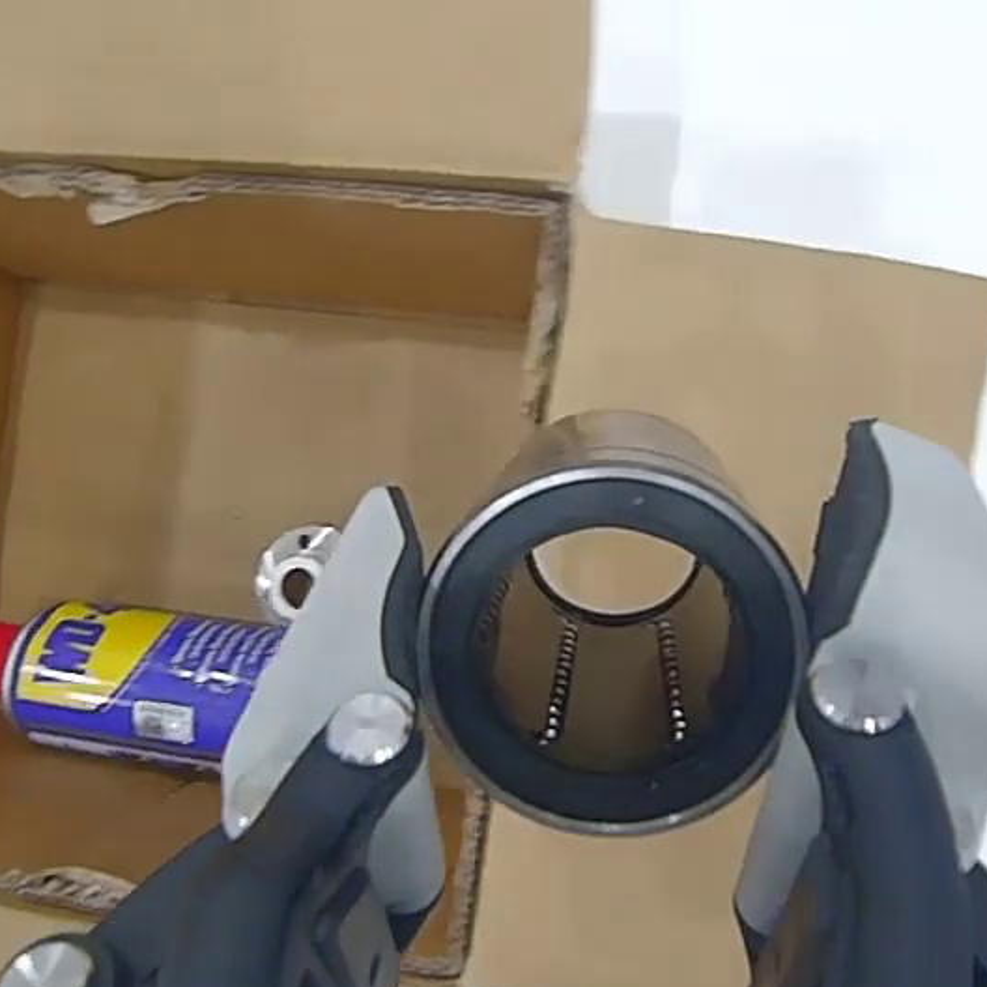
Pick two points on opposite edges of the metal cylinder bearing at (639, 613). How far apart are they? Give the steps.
True size: about 4.8 cm
Edge pixels: (493, 799), (736, 491)
Apparent size = sqrt((736 - 493)^2 + (799 - 491)^2) = 392 px
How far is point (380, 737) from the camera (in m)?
0.089
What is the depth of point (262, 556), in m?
0.426
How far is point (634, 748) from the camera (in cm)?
11.4
